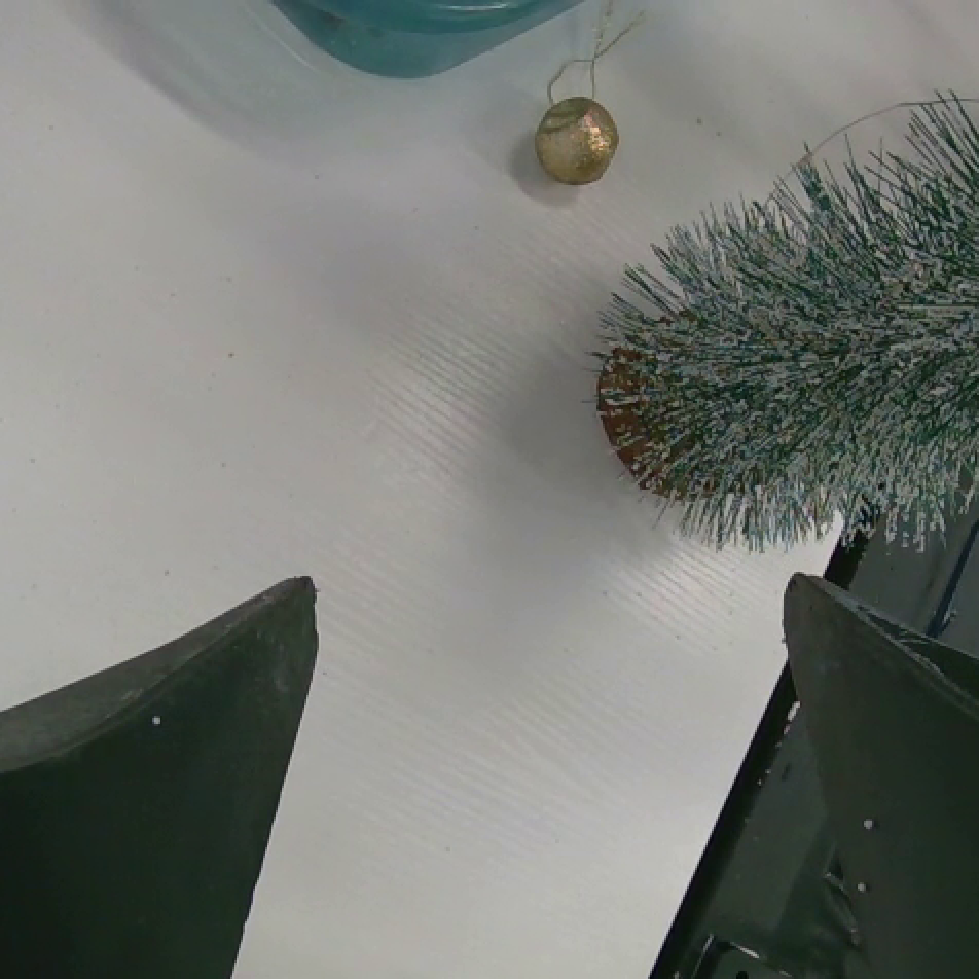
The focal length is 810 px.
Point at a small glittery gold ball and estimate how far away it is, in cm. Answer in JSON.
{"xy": [576, 142], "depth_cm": 35.4}
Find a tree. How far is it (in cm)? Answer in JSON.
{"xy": [959, 319], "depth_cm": 20.0}
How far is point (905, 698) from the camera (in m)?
0.10
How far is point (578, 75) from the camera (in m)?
0.39
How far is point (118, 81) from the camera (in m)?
0.31
